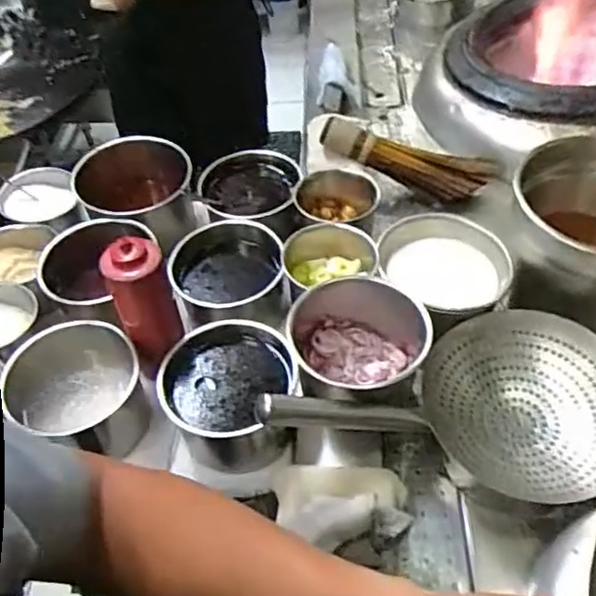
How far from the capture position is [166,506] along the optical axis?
408 mm

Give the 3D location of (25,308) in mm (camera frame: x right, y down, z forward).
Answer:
(-376, 15, 863)

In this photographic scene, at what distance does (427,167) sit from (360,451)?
1.786 ft

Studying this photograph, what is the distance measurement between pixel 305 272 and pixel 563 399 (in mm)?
376

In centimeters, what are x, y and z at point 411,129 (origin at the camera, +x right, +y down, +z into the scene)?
(22.9, -34.2, 127.1)

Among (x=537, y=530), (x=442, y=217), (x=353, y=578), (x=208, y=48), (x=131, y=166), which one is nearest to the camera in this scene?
(x=353, y=578)

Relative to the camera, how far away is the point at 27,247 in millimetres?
947

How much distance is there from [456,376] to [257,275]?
311mm

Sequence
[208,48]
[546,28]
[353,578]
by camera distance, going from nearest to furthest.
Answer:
[353,578], [546,28], [208,48]

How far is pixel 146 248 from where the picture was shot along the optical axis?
28.35 inches

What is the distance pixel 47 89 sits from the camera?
136.2 centimetres

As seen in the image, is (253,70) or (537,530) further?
(253,70)

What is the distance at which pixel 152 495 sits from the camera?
0.411 meters

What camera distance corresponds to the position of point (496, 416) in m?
0.772

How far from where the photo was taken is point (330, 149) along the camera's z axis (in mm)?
1094

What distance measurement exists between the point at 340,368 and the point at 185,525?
1.391 feet

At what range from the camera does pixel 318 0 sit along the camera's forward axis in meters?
1.545

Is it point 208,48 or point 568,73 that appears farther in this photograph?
point 208,48

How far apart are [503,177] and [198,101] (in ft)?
3.784

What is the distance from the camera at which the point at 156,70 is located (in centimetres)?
183.4

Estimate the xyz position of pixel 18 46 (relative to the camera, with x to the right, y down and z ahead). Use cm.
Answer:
(-60.3, -54.3, 135.3)

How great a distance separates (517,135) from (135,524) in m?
0.962

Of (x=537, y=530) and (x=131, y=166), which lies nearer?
(x=537, y=530)
